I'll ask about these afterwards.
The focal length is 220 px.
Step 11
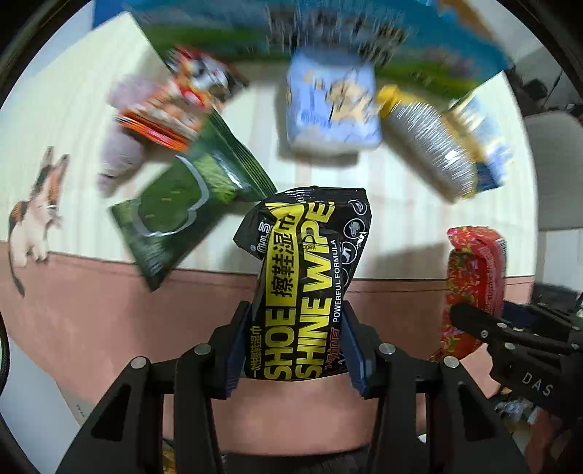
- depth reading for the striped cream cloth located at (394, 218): 164 millimetres.
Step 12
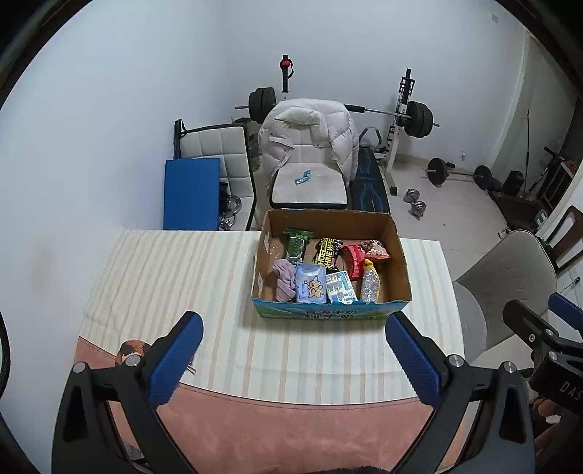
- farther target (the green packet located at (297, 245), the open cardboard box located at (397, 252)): The green packet.
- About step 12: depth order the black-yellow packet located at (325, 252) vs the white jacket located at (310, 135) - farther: The white jacket.
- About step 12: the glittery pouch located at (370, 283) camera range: 484 millimetres.
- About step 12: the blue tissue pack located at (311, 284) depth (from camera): 488 millimetres.
